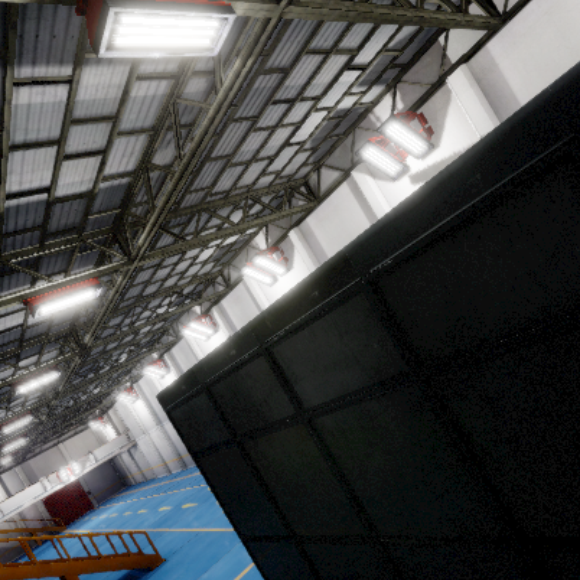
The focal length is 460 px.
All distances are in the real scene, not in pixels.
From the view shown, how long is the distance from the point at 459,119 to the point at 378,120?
2618 millimetres

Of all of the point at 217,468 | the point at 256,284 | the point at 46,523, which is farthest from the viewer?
the point at 46,523

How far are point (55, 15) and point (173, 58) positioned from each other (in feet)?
7.21

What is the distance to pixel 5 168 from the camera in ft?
27.2

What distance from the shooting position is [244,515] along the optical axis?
8.10m

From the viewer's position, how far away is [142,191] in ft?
38.8

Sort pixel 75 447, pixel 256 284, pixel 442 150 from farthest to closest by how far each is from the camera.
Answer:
pixel 75 447
pixel 256 284
pixel 442 150

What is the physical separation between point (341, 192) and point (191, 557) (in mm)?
12955

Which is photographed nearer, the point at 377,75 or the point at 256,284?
the point at 377,75

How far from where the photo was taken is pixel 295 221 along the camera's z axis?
18.7 metres

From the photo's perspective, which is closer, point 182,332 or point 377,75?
point 377,75

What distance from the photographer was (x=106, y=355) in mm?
25988

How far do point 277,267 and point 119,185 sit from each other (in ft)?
30.4

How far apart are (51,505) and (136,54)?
53282 mm

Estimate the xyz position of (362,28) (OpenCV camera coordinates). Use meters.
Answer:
(1.59, -5.57, 10.81)

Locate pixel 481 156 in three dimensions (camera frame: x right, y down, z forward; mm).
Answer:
(1319, -894, 3304)

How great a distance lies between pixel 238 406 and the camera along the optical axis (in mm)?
6872

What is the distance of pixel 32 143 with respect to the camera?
27.0 feet

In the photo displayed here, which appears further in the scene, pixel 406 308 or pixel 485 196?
pixel 406 308

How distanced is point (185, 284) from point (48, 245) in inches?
413

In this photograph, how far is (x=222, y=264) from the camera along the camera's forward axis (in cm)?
2236

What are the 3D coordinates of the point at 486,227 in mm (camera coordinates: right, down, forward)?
(1454, -441, 3466)

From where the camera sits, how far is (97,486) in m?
49.1
